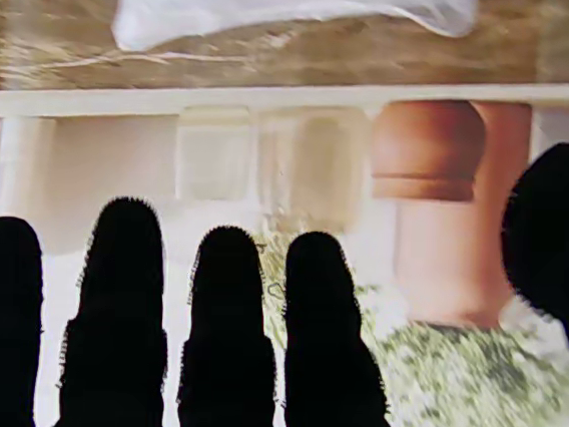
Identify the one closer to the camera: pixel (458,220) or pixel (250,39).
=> pixel (250,39)
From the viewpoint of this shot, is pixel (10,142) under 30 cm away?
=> no
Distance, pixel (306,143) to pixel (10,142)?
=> 33.0 cm
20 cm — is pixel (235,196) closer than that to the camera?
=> no
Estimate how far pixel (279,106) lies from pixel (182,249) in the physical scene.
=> 14.6 cm
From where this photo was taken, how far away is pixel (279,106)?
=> 43.9 cm
